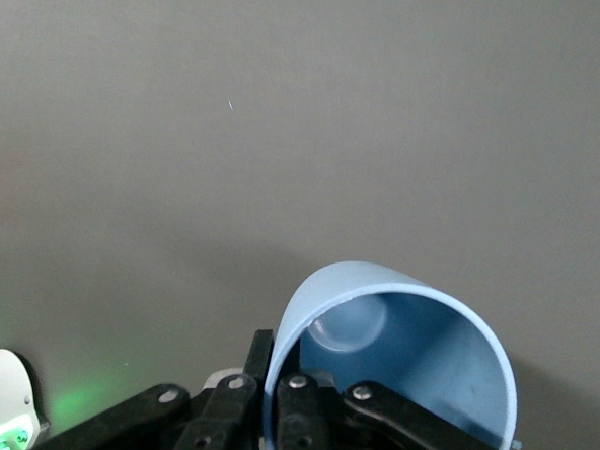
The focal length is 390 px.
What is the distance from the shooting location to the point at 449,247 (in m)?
0.328

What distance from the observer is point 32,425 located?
0.566 m

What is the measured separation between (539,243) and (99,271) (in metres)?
0.503

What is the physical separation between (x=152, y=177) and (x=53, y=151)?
0.677 feet

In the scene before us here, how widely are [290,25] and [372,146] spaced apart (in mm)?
157

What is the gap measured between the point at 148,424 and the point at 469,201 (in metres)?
0.293

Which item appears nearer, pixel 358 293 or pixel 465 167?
pixel 358 293

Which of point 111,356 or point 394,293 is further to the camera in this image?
point 111,356

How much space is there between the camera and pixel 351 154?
368 mm

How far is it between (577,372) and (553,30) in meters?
0.258

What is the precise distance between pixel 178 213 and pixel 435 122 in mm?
297

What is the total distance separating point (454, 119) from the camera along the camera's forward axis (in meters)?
0.327

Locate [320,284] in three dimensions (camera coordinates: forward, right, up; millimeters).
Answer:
(160, 8, -24)

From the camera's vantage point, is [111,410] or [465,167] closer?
[111,410]

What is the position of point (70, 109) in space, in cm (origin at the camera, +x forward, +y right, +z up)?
(55.4, -32.5, 16.3)

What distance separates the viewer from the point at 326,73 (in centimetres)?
38.0

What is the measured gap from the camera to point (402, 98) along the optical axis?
347 millimetres

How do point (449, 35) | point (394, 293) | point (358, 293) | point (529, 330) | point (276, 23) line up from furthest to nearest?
point (276, 23), point (449, 35), point (529, 330), point (394, 293), point (358, 293)

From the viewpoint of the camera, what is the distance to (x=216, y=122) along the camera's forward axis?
0.438 meters

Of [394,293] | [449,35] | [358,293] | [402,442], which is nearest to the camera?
[402,442]

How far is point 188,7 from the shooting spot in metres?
0.459

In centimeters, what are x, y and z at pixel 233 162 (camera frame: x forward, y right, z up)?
(42.7, -7.2, 6.8)

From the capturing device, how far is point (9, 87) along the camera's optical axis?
2.036 ft
